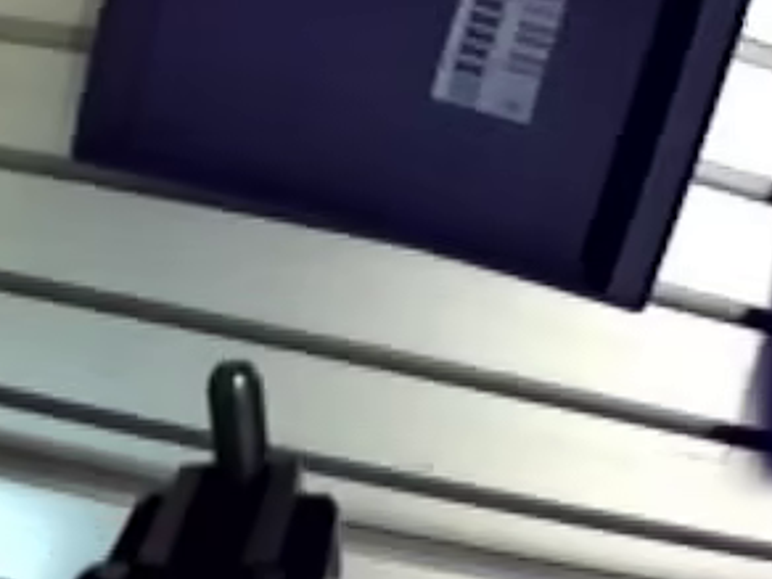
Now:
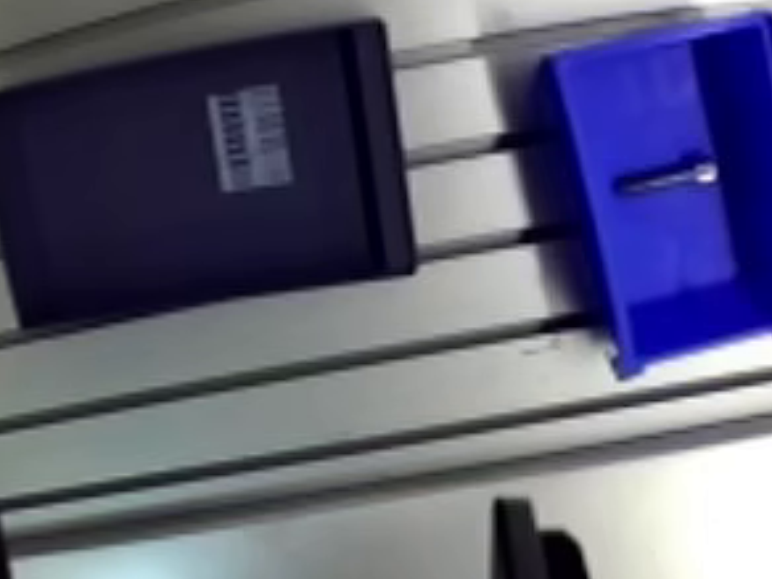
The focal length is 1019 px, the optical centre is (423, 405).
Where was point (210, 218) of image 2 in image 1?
[391, 121]
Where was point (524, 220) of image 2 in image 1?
[766, 301]
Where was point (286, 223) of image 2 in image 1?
[491, 174]
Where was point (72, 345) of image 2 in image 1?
[105, 205]
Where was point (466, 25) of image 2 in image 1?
out of view
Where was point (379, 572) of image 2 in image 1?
out of view
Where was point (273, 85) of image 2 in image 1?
out of view
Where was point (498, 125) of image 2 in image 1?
out of view
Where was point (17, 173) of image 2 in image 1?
out of view
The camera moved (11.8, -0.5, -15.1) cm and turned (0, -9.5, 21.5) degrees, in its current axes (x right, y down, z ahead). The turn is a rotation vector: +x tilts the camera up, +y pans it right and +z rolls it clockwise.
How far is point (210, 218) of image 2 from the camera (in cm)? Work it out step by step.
In image 1: (391, 121)
Lens distortion: too large to triangulate
Depth by eye ≈ 50.1 cm
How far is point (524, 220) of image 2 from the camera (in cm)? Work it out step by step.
In image 1: (766, 301)
Lens distortion: too large to triangulate
Depth by eye ≈ 50.8 cm
